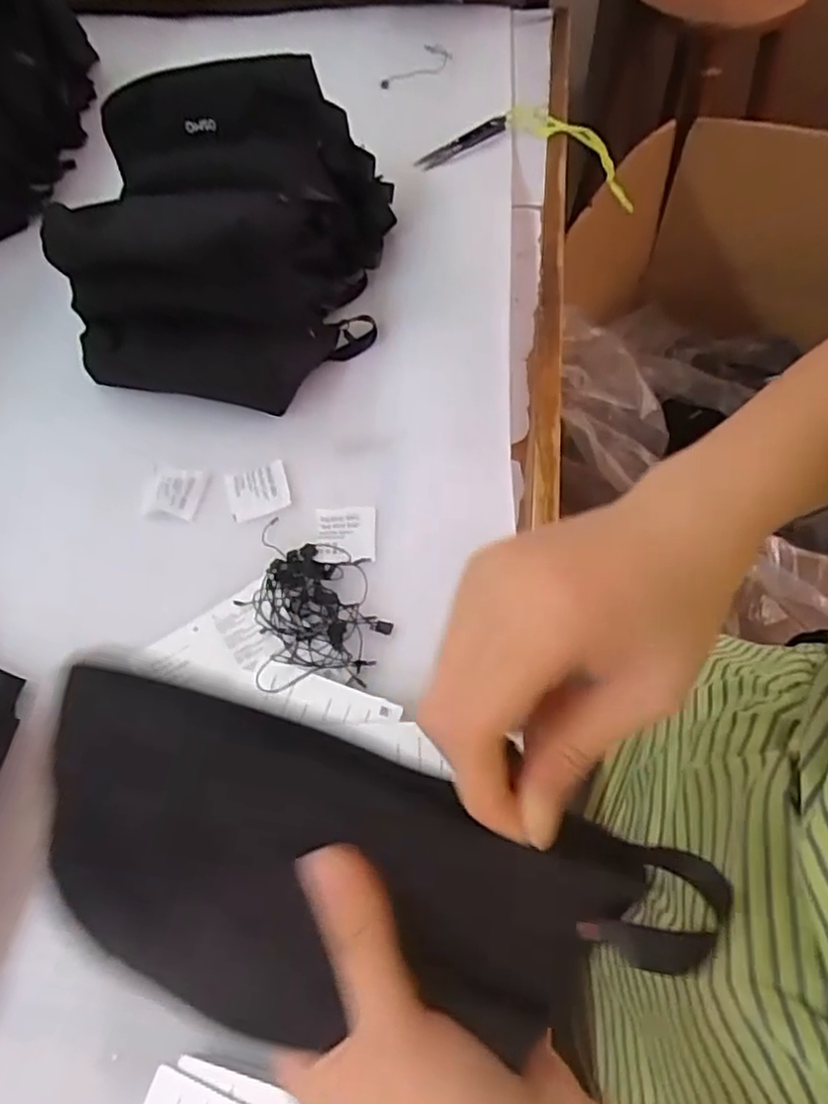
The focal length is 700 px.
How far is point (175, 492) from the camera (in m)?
0.466
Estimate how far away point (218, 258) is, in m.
0.457
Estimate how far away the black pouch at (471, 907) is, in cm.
22.0
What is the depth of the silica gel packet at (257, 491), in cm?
47.6
